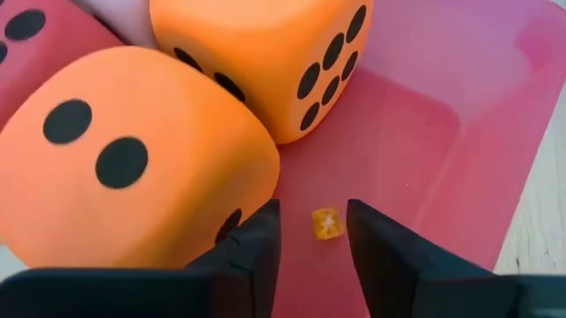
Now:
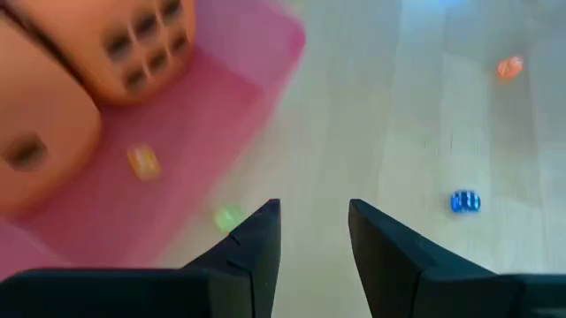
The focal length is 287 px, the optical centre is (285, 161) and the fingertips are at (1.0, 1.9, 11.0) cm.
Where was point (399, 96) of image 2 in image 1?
out of view
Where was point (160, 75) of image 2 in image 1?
[327, 105]
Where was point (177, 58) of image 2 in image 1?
[343, 83]
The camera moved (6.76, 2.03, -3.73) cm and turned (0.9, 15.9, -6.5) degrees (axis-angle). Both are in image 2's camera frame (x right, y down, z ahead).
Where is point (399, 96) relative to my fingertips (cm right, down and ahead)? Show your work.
Match in image 1: out of view, so can't triangulate
Depth by eye ≈ 28.4 cm
Right of the camera = (x - centre x) × depth / focal length = (399 - 285) × 28.4 / 287 = 11.3 cm
Down from the camera = (y - centre y) × depth / focal length = (96 - 161) × 28.4 / 287 = -6.4 cm
Offset = (right, down, depth) - fingertips = (11.3, -6.4, 28.4) - (1.0, 1.9, 11.0) = (10.3, -8.3, 17.4) cm
If I closed now, would that point be between the fingertips? no
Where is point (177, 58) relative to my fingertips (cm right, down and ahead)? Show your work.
Match in image 1: (343, 83)
Lens distortion: small
With the camera's turn undone = (343, 83) rotated by (-0.9, -15.9, 6.5) degrees = (271, 92)
Parallax in x = 271 - 177 = 94 px
Pixels from centre = 271 - 285 = -14 px
Depth = (focal length × move right - pixels from centre × move ahead) / parallax = (287 × 6.76 - (-14) × (-3.73)) / 94 = (1940.12 - 52.22) / 94 = 1887.9 / 94 = 20.1 cm
Right of the camera = (x - centre x) × depth / focal length = (177 - 285) × 20.1 / 287 = -7.6 cm
Down from the camera = (y - centre y) × depth / focal length = (58 - 161) × 20.1 / 287 = -7.2 cm
Offset = (right, down, depth) - fingertips = (-7.6, -7.2, 20.1) - (1.0, 1.9, 11.0) = (-8.6, -9.1, 9.1) cm
If I closed now, would that point be between the fingertips? no
